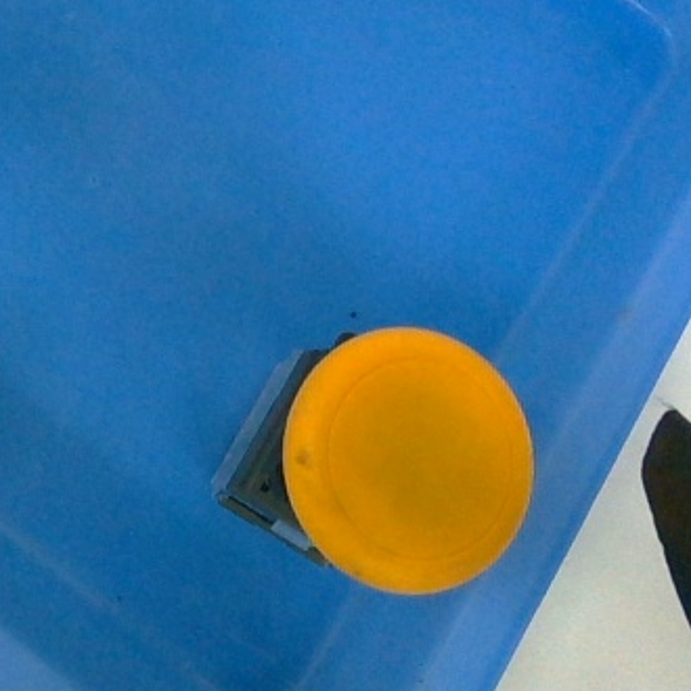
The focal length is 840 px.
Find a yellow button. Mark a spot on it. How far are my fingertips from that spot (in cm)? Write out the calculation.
Where the fingertips would meet: pixel (301, 447), depth ≈ 10.1 cm
Yellow button: pixel (407, 459), depth ≈ 11.8 cm
Forward = object depth - fingertip depth = 11.8 - 10.1 = 1.7 cm
Right of the fingertips ≈ 1.6 cm
Down from the fingertips ≈ 0.5 cm
Total distance = sqrt(forward^2 + right^2 + down^2) = sqrt(1.7^2 + 1.6^2 + 0.5^2) = 2.4 cm
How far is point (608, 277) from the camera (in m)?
0.192
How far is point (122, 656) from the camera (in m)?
0.167
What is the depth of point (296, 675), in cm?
17.5
